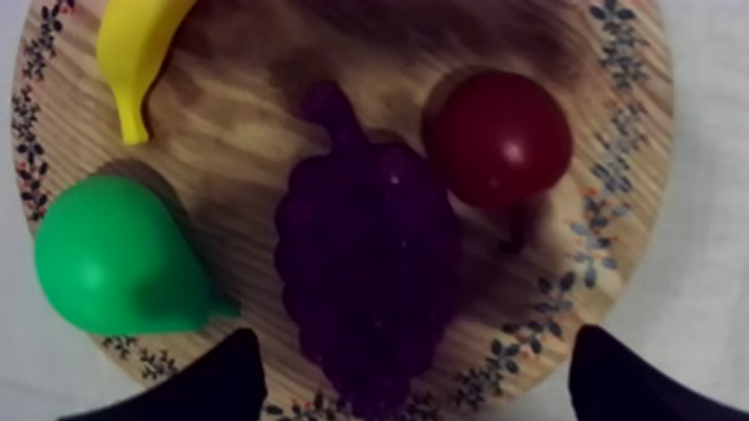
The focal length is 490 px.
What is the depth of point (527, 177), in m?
0.150
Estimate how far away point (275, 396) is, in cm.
20.7
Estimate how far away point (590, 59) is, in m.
0.171
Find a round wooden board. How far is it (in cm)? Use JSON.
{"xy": [630, 165], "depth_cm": 18.1}
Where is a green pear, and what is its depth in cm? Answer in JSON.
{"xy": [114, 256], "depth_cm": 14.5}
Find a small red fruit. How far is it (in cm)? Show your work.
Pixel: (499, 137)
Edges: (452, 91), (545, 191)
Span in the image = √((545 - 452)² + (191 - 91)²) = 137 px
True span ≈ 4.4 cm
Distance from the camera = focal length × true span / span in the image = 490 × 4.4 / 137 = 15.7 cm
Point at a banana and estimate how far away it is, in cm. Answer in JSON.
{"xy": [137, 52], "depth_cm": 14.9}
